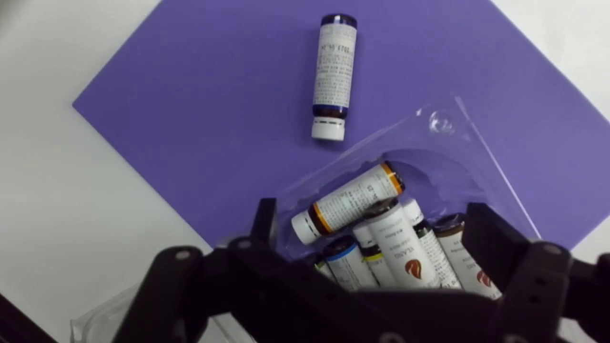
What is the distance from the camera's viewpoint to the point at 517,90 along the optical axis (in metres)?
0.237

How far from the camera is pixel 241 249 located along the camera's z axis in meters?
0.112

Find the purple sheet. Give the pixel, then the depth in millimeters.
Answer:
(214, 100), 254 millimeters

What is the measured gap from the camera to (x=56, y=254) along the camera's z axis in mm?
273

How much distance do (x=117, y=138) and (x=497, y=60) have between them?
0.909 feet

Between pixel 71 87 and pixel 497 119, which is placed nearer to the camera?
pixel 497 119

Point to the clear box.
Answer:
(493, 165)

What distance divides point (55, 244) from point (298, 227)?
0.196 metres

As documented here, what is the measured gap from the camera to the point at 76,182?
10.54 inches

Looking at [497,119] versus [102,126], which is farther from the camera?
[102,126]

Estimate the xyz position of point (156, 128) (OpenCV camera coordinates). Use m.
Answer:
(-0.111, -0.033, 0.259)

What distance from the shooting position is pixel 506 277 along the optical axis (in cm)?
12.9

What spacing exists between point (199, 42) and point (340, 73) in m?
0.107

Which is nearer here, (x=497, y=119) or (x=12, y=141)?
(x=497, y=119)

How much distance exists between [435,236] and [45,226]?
29.2 cm

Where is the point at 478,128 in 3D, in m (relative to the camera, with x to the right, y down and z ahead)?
(0.118, -0.031, 0.241)

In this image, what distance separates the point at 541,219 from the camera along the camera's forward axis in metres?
0.241

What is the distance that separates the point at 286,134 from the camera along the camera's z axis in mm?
251

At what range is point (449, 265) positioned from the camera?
0.231m
